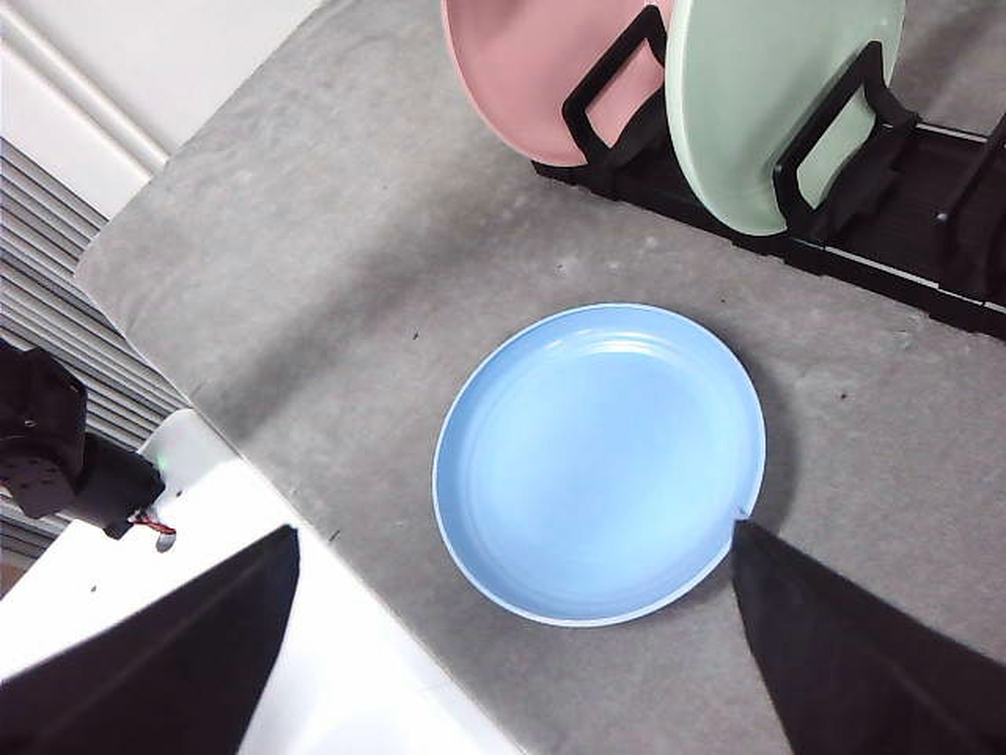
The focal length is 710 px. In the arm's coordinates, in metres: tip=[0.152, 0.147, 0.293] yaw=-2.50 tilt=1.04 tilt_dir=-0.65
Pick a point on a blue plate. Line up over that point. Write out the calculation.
Blue plate: at (599, 464)
Where the gripper would land: (761, 749)
Offset right in the image ≈ -0.063 m
Offset up in the image ≈ 0.151 m
Image right, in the arm's axes = (cos(yaw), sin(yaw)) = (cos(-2.50), sin(-2.50)) = (-0.801, -0.598)
Image up, in the arm's axes = (-sin(yaw), cos(yaw)) = (0.598, -0.801)
Move = offset right · image right + offset up · image up = -0.063 · (-0.801, -0.598) + 0.151 · (0.598, -0.801) = (0.141, -0.083) m
New position = tip + move = (0.152, 0.147) + (0.141, -0.083) = (0.293, 0.064) m
Length of the move = √(0.141² + (-0.083)²) = 0.164 m
Already lined up (within 0.02 m)? 0.164 ≥ 0.02, so no
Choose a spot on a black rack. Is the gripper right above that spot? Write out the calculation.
Black rack: at (906, 227)
Where the gripper would land: (761, 749)
Offset right in the image ≈ 0.133 m
Offset up in the image ≈ 0.266 m
Image right, in the arm's axes = (cos(yaw), sin(yaw)) = (cos(-2.50), sin(-2.50)) = (-0.801, -0.598)
Image up, in the arm's axes = (-sin(yaw), cos(yaw)) = (0.598, -0.801)
Move = offset right · image right + offset up · image up = 0.133 · (-0.801, -0.598) + 0.266 · (0.598, -0.801) = (0.053, -0.293) m
New position = tip + move = (0.152, 0.147) + (0.053, -0.293) = (0.205, -0.146) m
Length of the move = √(0.053² + (-0.293)²) = 0.298 m
Lined up (within 0.02 m)? 0.298 ≥ 0.02, so no
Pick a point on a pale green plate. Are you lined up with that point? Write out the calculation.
Pale green plate: at (752, 63)
Where the gripper would land: (761, 749)
Offset right in the image ≈ 0.070 m
Offset up in the image ≈ 0.314 m
Image right, in the arm's axes = (cos(yaw), sin(yaw)) = (cos(-2.50), sin(-2.50)) = (-0.801, -0.598)
Image up, in the arm's axes = (-sin(yaw), cos(yaw)) = (0.598, -0.801)
Move = offset right · image right + offset up · image up = 0.070 · (-0.801, -0.598) + 0.314 · (0.598, -0.801) = (0.132, -0.293) m
New position = tip + move = (0.152, 0.147) + (0.132, -0.293) = (0.284, -0.146) m
Length of the move = √(0.132² + (-0.293)²) = 0.321 m
Lined up (within 0.02 m)? 0.321 ≥ 0.02, so no
